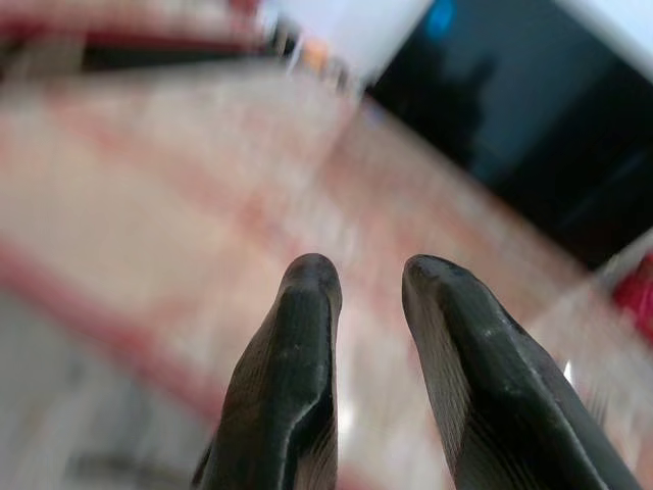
more distant: pixel (69, 302) or pixel (381, 227): Pixel (381, 227)
pixel (206, 331) distance from viewpoint: 9 inches
more remote of pixel (354, 270) and pixel (445, 173): Pixel (445, 173)
